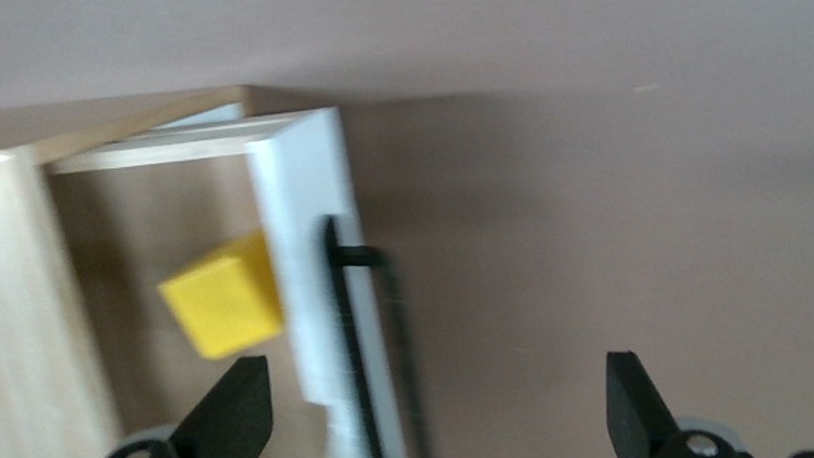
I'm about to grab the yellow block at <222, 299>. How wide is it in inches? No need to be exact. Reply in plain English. It measures about 2 inches.
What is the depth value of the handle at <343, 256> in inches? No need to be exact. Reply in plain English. I'd say 12 inches.
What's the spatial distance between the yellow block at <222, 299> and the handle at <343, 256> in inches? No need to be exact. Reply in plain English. The distance is about 3 inches.
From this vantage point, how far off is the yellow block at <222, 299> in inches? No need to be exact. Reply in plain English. Roughly 12 inches.
